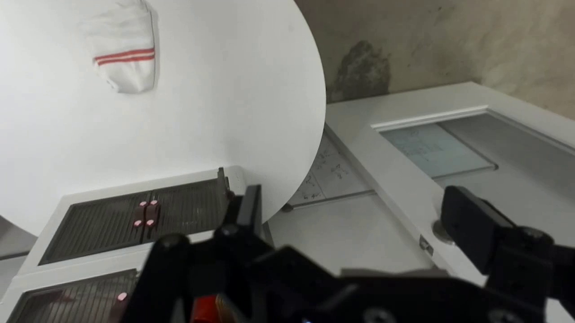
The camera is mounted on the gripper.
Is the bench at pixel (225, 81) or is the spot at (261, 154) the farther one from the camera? spot at (261, 154)
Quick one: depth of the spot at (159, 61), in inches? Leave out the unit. 28.4
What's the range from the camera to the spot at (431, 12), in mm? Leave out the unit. 1454
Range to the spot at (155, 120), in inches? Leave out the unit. 30.8
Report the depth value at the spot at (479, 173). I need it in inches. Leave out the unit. 44.0
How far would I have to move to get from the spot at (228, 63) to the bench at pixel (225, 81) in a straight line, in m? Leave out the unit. 0.042
